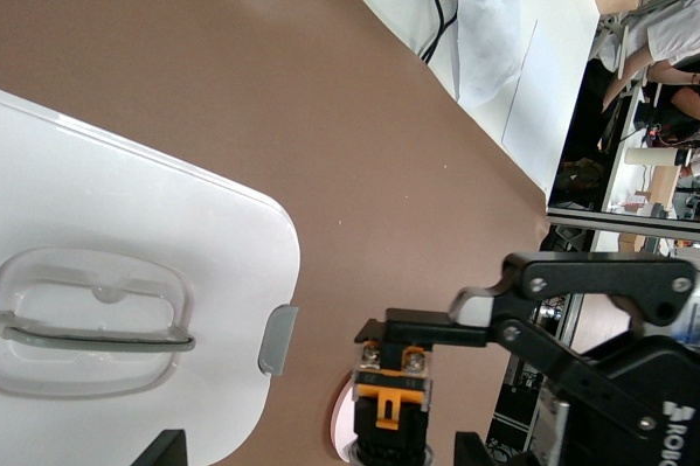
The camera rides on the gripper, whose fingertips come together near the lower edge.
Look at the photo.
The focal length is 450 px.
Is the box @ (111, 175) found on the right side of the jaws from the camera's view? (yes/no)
no
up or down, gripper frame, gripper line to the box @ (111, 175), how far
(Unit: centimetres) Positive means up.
11.9
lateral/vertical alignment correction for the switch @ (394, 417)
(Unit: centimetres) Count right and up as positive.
[3.0, 0.3]
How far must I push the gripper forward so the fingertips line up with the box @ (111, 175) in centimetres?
12.2
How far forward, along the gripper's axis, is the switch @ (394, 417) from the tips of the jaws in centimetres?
3.0
